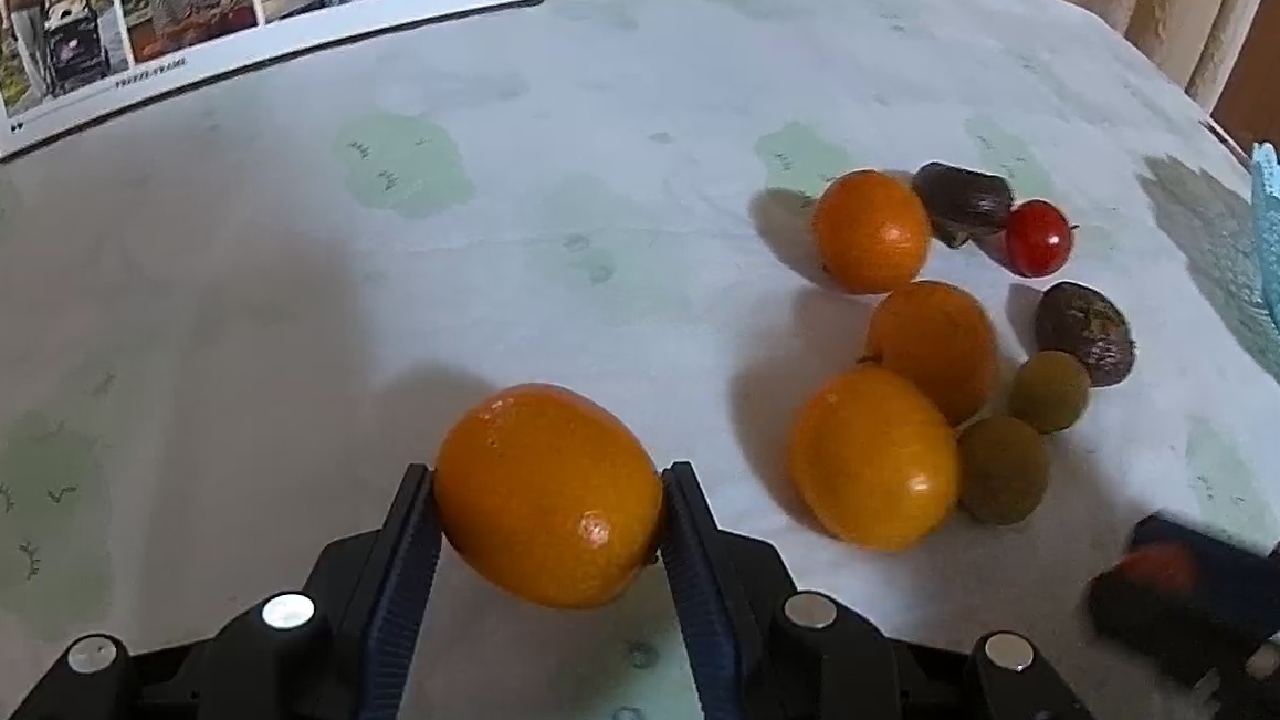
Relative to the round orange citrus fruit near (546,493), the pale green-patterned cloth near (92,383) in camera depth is farther.
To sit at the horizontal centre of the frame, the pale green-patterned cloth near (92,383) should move right.
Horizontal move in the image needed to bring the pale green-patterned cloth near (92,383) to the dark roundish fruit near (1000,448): right.
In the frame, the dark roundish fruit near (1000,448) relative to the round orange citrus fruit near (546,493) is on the right.
